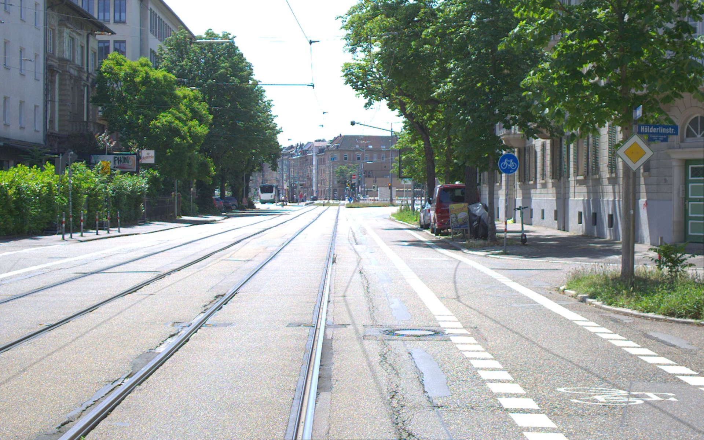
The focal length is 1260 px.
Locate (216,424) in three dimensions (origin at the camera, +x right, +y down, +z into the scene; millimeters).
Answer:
(-901, 1409, 8525)

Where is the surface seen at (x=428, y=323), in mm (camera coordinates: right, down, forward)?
(953, 1300, 15224)

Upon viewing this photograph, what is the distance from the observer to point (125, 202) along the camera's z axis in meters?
62.6

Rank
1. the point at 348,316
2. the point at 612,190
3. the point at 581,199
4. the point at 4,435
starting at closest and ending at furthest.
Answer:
the point at 4,435
the point at 348,316
the point at 612,190
the point at 581,199

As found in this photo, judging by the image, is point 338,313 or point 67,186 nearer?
point 338,313

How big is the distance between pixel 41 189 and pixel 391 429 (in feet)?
124

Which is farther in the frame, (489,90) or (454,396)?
(489,90)

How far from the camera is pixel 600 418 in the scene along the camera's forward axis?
891 cm

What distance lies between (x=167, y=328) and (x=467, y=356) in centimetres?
393

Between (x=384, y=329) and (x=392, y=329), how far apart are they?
10 centimetres

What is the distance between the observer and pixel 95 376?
10.6 meters

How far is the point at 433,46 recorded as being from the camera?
141 ft

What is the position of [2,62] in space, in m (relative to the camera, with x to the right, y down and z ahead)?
(-16.97, -7.44, 61.33)

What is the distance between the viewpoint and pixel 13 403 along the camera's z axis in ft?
30.2

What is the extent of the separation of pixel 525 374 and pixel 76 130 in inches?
2709

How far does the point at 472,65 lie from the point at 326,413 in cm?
2980

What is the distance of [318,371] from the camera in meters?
11.3

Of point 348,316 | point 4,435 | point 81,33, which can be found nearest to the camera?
point 4,435

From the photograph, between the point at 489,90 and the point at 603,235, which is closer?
the point at 489,90

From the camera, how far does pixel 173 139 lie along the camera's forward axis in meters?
76.9

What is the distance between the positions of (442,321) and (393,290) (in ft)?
14.8

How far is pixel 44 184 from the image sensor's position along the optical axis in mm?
45543

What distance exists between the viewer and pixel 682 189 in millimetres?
35104
